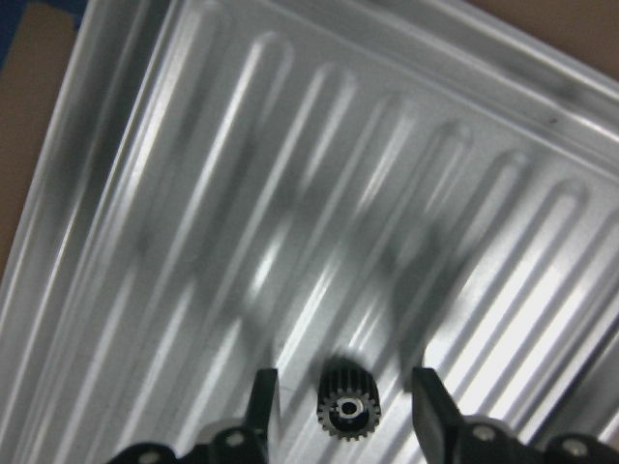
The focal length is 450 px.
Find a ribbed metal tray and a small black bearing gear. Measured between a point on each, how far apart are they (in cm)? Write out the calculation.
Ribbed metal tray: pixel (280, 184), depth: about 14.3 cm
Small black bearing gear: pixel (349, 406), depth: about 15.4 cm
Offset across the image: about 7.9 cm
Depth offset = 15.4 - 14.3 = 1.1 cm
Straight-line distance = sqrt(offset across the image^2 + depth offset^2) = sqrt(7.9^2 + 1.1^2) = 8.0 cm
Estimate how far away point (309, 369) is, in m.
0.16
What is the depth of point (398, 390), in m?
0.16
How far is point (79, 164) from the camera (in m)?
0.14
